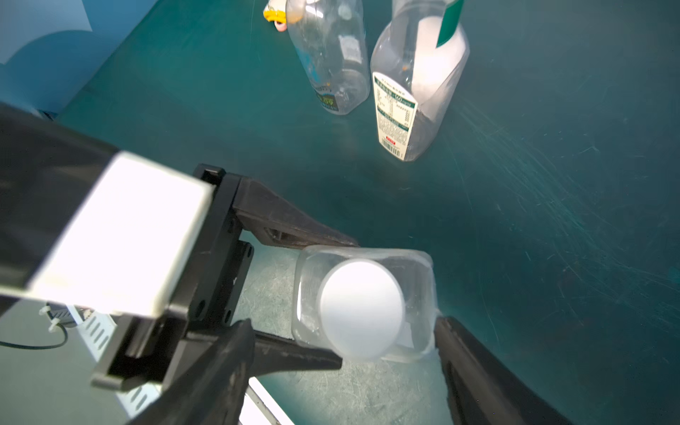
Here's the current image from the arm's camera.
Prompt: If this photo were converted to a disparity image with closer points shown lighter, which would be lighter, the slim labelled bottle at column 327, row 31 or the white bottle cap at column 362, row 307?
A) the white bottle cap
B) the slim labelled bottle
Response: A) the white bottle cap

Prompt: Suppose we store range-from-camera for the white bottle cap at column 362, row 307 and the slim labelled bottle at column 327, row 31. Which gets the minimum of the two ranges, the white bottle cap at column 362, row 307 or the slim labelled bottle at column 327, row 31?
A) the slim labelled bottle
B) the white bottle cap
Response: B) the white bottle cap

